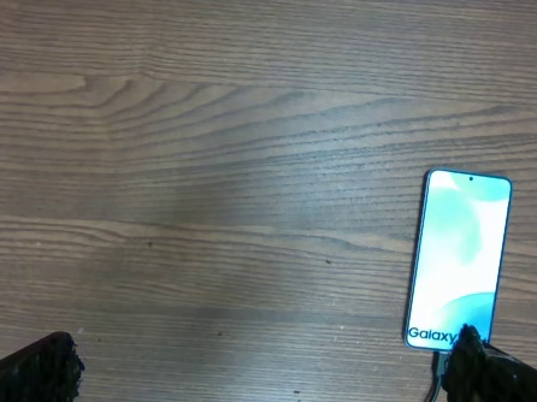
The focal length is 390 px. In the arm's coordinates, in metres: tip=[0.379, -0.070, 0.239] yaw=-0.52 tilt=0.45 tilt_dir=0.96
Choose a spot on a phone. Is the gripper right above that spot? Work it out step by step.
Phone: at (467, 197)
Going straight down, the gripper lands at: (254, 253)
Error right in the image ≈ 0.184 m
Error up in the image ≈ 0.050 m
Image right, in the arm's axes = (cos(yaw), sin(yaw)) = (cos(-0.52), sin(-0.52)) = (0.868, -0.497)
Image up, in the arm's axes = (-sin(yaw), cos(yaw)) = (0.497, 0.868)
Move = error right × image right + error up × image up = 0.184 × (0.868, -0.497) + 0.050 × (0.497, 0.868) = (0.185, -0.048) m
Goal = tip + move = (0.379, -0.070) + (0.185, -0.048) = (0.564, -0.118) m
Distance to move = √(0.185² + (-0.048)²) = 0.191 m
Lined up (within 0.02 m)? 0.191 ≥ 0.02, so no
